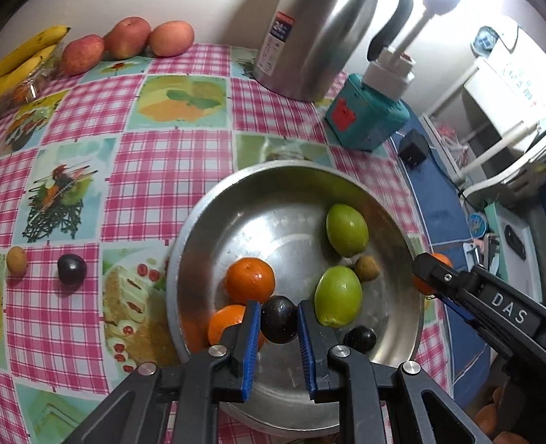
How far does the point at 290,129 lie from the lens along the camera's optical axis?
0.904 ft

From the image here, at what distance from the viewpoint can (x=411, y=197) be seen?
1.008 ft

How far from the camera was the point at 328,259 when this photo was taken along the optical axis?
0.217 m

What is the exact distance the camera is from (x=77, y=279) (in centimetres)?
12.8

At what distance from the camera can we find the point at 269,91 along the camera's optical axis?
30.7 centimetres

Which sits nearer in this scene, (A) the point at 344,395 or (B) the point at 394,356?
(A) the point at 344,395

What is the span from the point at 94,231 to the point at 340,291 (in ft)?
0.690

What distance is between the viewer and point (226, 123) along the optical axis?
0.247 meters

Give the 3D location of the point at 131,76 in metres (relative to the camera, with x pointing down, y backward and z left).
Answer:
(-0.216, -0.241, 0.200)

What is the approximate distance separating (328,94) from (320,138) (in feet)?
0.437

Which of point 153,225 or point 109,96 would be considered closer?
point 153,225

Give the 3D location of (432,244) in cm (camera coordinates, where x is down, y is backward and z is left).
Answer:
(2.8, -28.5, -23.6)

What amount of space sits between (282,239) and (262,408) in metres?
0.144

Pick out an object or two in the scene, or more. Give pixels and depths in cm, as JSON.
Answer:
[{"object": "round dark plum", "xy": [278, 318], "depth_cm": 11.1}]

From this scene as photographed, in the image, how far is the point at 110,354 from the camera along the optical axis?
0.124 m

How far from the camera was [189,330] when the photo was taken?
134mm

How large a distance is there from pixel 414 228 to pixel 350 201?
128 mm

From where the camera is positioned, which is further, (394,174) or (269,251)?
(394,174)
